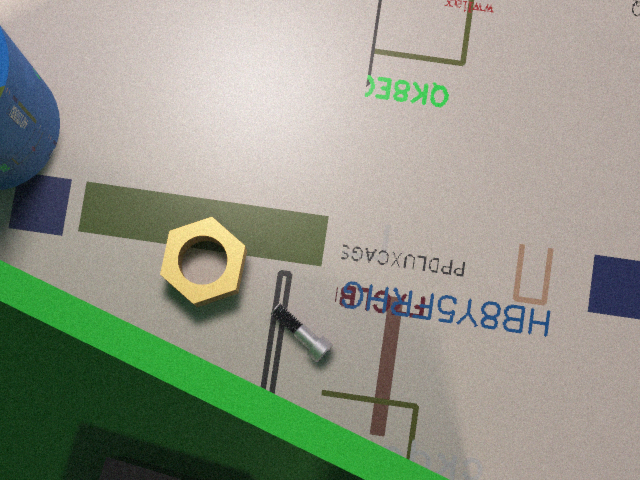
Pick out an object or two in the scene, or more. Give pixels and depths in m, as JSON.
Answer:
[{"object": "nut", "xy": [192, 237], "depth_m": 0.720}]

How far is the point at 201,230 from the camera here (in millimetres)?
721

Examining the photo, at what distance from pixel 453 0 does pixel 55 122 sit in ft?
0.708

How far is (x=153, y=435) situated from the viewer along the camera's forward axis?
0.724 m

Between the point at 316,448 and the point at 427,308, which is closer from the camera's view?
the point at 316,448

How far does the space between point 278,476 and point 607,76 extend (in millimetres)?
267

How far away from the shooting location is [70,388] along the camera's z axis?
72.8 cm

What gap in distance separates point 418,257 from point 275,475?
0.432 ft

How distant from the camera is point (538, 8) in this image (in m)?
0.757

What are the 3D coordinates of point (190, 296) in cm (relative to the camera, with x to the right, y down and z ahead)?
(-6.4, 2.8, 71.6)

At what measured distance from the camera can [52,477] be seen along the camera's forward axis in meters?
0.722

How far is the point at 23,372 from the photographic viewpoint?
0.729 m

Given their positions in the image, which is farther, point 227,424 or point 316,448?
point 227,424

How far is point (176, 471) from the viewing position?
722mm

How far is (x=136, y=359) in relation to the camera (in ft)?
1.683

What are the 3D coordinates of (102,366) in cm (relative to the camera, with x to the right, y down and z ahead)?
(-11.0, 6.4, 72.9)

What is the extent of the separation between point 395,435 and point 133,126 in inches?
8.19
